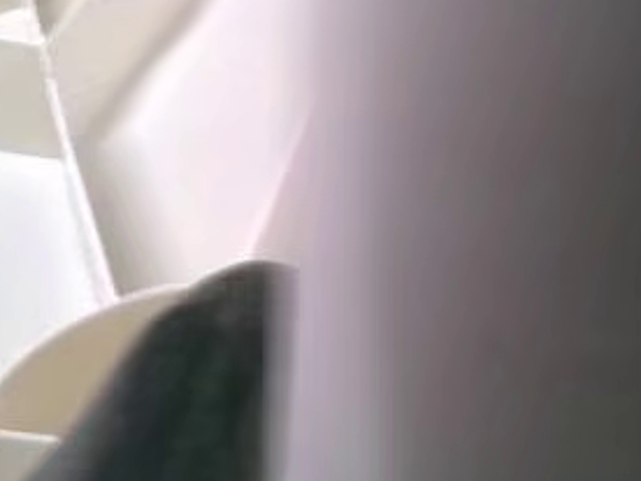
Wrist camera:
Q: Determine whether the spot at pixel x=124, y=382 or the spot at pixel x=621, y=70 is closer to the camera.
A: spot at pixel x=621, y=70
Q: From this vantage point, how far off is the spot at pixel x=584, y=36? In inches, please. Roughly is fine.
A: 2
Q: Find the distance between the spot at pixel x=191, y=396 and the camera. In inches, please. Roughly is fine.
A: 3
